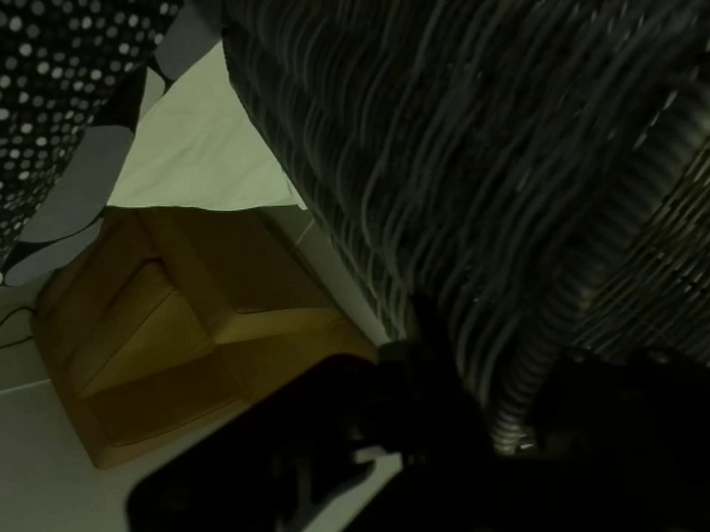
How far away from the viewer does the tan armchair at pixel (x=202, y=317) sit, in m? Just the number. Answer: 1.406
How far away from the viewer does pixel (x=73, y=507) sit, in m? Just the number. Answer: 1.654
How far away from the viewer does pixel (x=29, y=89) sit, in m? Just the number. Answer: 0.203
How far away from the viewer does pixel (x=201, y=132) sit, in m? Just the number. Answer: 0.566
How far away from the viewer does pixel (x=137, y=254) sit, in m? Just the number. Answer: 1.493
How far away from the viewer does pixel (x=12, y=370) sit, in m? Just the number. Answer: 1.793
